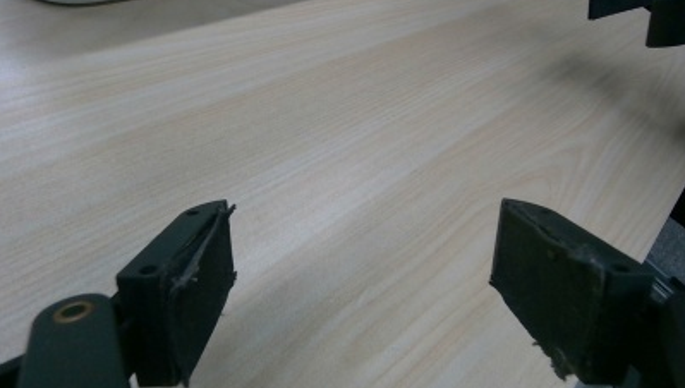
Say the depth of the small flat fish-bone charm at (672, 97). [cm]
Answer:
Can't see any small flat fish-bone charm
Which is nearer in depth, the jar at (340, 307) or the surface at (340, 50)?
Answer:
Jar not found
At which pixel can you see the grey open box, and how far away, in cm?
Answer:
Grey open box not visible
Pick the farther one: the surface at (84, 150) or the surface at (593, 18).
Answer:
surface at (593, 18)
What distance separates the surface at (517, 143) from the surface at (47, 90) in cm?
Answer:
24.4
